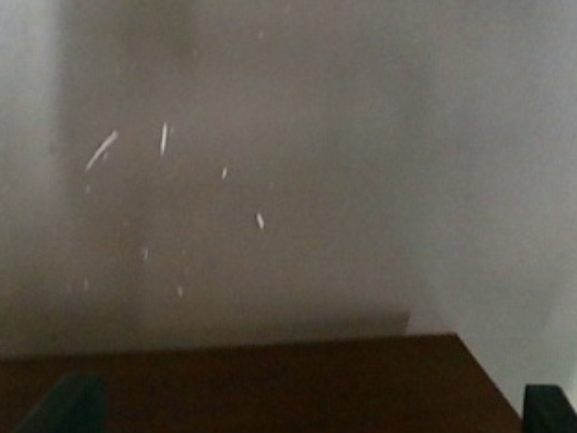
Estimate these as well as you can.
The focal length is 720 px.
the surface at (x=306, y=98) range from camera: 26.2 centimetres
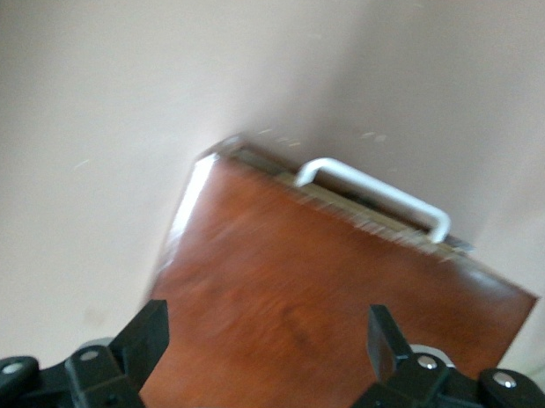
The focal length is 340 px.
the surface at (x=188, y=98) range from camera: 45.8 centimetres
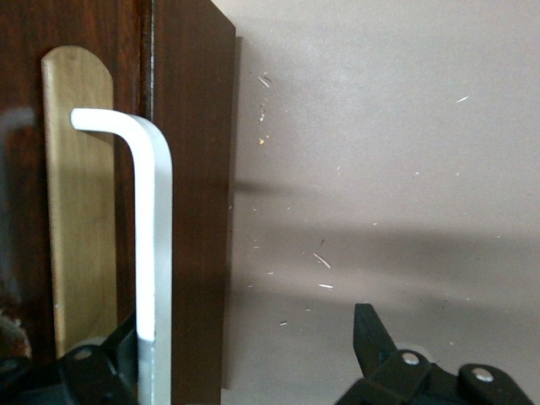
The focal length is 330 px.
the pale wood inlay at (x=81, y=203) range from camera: 12.3 centimetres
